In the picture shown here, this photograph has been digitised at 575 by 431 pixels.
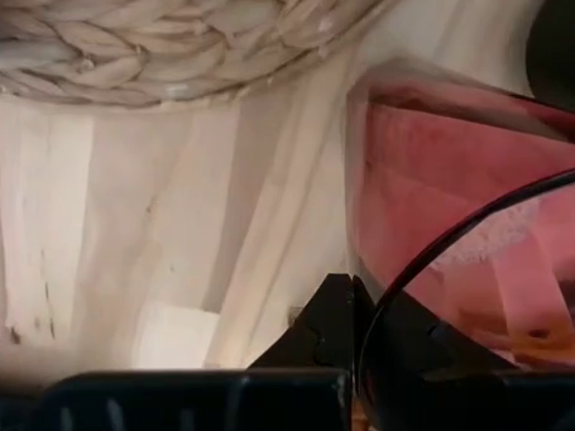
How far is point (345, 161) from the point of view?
0.242 meters

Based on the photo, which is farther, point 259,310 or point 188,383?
point 259,310

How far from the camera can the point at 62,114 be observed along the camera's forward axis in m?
0.219

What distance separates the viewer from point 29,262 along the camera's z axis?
0.268 m

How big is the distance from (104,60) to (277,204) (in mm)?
119

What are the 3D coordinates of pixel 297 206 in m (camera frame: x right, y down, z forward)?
(0.007, -0.006, 0.258)

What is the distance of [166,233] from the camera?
0.263 meters

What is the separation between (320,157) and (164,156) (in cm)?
8.8

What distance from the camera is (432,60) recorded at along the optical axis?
212mm

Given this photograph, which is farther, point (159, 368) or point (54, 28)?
point (159, 368)

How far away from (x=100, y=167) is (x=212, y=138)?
6.5 centimetres

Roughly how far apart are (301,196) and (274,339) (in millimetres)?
128

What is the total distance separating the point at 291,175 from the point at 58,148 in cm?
12.7

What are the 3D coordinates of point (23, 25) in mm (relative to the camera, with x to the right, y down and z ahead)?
(-118, -85, 191)

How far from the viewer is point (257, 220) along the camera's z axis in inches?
10.31

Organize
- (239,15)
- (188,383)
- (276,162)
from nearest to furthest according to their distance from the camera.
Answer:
1. (188,383)
2. (239,15)
3. (276,162)

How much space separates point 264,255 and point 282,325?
2.65 inches

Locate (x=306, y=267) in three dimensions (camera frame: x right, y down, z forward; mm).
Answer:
(14, 36, 284)

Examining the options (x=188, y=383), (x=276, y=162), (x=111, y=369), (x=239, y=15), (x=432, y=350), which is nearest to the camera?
(x=188, y=383)

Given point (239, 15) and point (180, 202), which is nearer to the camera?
point (239, 15)

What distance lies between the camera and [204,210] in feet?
0.839

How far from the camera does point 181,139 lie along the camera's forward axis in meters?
0.230

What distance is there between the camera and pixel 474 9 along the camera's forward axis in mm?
201
